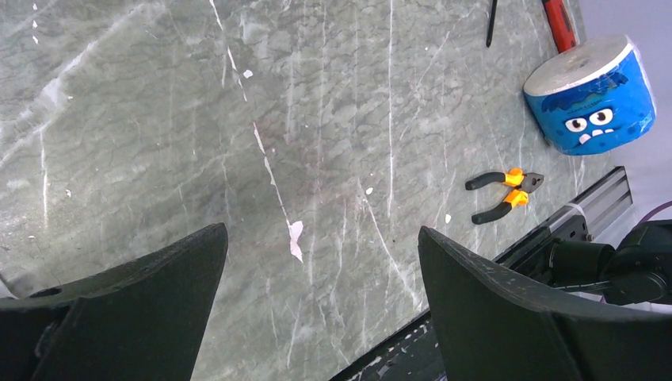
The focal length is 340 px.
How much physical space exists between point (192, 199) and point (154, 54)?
0.332 feet

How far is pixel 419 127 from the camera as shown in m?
0.352

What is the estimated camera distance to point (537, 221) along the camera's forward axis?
454 mm

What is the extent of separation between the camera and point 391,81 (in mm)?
336

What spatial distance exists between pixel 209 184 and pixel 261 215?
1.76 inches

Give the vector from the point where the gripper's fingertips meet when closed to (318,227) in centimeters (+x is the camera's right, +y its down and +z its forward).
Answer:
(-0.7, 1.1, 13.7)

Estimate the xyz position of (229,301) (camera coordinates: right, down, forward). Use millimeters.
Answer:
(-76, 78, 246)

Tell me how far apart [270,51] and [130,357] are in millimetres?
246

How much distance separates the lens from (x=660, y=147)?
1.810 ft

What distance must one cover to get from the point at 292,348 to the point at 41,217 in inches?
7.44

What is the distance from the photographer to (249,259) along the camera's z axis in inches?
10.05

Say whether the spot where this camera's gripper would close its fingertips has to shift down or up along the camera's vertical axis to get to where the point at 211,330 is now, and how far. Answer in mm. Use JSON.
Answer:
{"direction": "down", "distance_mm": 79}

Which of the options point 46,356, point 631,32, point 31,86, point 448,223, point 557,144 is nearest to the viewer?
point 46,356

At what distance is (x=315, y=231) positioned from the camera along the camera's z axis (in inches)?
11.19

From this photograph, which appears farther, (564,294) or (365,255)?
(365,255)

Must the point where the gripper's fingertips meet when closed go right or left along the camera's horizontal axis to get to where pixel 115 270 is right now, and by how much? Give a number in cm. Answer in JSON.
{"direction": "left", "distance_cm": 5.3}

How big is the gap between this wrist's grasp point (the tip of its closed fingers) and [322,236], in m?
0.140

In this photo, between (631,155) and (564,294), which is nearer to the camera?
(564,294)

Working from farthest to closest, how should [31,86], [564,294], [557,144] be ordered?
[557,144], [31,86], [564,294]

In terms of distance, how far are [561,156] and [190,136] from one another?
1.649 ft

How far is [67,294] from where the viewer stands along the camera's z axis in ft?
0.235

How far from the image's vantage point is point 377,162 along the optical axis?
32.1 cm

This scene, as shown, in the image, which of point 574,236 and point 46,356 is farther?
point 574,236

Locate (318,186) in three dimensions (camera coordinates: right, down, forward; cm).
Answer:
(-1.4, -0.5, 28.8)

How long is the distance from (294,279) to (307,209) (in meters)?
0.057

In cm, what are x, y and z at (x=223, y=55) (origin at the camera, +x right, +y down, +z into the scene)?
(-8.3, -10.2, 25.3)

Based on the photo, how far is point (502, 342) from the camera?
0.077 meters
